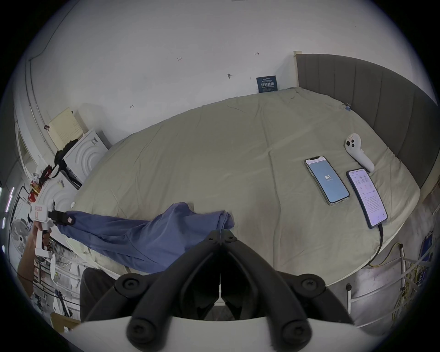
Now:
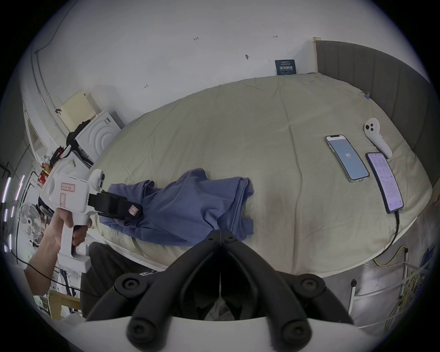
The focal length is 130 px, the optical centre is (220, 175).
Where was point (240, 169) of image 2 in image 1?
[222, 201]
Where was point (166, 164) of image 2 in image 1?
[152, 195]
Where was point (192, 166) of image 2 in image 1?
[176, 198]
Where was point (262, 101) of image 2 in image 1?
[243, 125]
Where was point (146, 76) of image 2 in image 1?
[132, 96]
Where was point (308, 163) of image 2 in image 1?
[286, 191]
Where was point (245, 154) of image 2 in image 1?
[226, 185]
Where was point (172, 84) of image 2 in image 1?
[157, 105]
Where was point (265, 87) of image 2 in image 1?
[246, 108]
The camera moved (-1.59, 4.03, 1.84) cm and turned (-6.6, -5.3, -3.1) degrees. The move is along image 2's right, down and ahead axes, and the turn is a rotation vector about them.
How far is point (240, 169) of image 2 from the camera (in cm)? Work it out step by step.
Match in image 1: (222, 201)
Lens distortion: small
Corrected for the turn = (222, 201) rotated by (6.6, 5.3, 3.1) degrees = (233, 186)
Disparity in y = 186 - 169 = 17 px
Pixels from centre = 186 - 175 = 11 px
Depth = (focal length * move down - pixels from centre * move ahead) / disparity = (130 * 4.03 - 11 * 1.84) / 17 = (523.9 - 20.24) / 17 = 503.66 / 17 = 29.6 cm
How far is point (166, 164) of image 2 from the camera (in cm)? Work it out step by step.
Match in image 1: (152, 195)
Lens distortion: too large to triangulate
Depth by eye ≈ 38.4 cm
